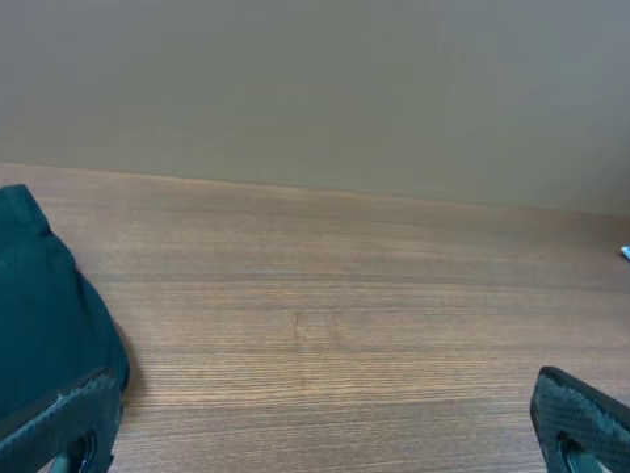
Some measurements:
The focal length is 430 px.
How far away along the pointing direction is the black garment at (12, 333) from the gripper fingertips, in millimetres?
Answer:
about 134 mm
